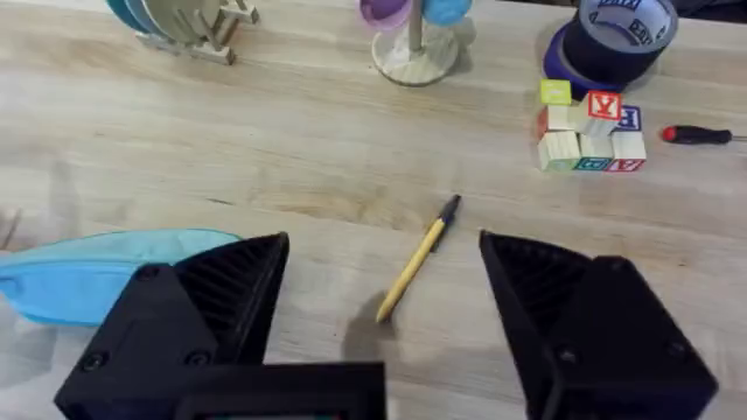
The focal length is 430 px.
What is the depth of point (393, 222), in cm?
43.1
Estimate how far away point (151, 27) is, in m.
0.474
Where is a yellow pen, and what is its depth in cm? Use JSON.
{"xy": [417, 257], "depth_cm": 40.7}
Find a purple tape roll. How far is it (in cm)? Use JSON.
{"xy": [554, 62], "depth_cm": 46.2}
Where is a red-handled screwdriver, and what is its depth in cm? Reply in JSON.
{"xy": [699, 135], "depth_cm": 43.2}
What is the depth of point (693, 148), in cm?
44.3
